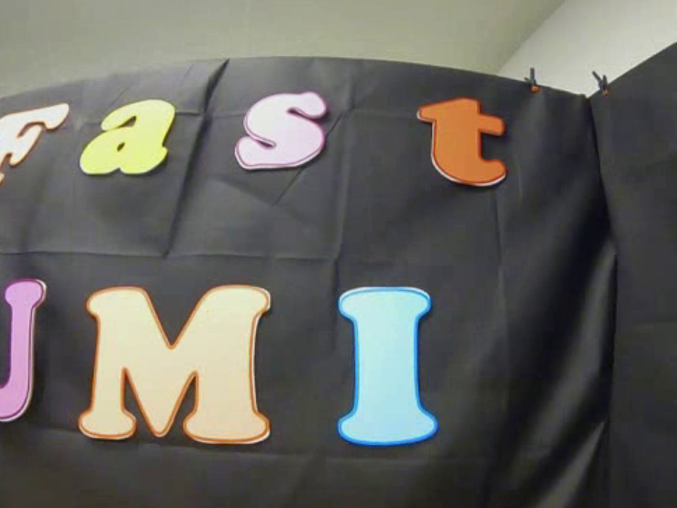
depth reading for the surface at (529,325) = 77.0 centimetres
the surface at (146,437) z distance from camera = 66.1 centimetres
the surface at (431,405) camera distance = 69.9 centimetres
